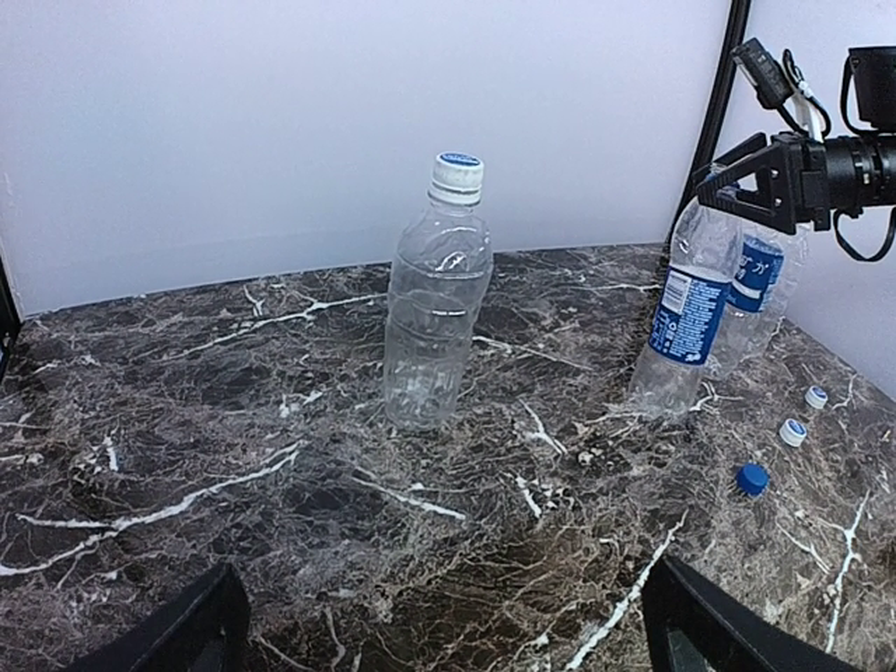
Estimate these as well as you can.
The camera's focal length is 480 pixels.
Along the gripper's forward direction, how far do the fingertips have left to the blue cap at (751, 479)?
21.2 centimetres

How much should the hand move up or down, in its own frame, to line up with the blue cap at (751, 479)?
17.3 centimetres down

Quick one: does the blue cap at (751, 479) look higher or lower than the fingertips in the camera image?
higher

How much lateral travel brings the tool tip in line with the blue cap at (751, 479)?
27.9 centimetres to the right

